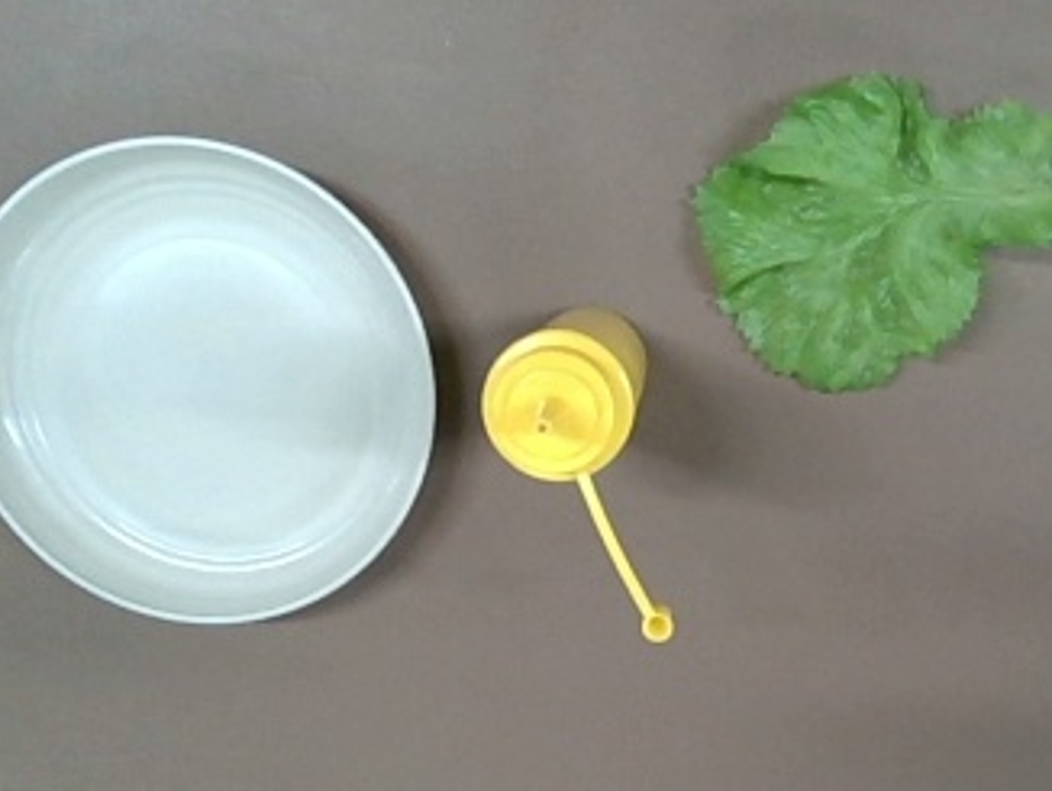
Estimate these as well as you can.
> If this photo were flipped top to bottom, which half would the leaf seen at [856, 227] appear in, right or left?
right
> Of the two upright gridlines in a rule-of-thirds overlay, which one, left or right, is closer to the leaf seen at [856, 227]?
right
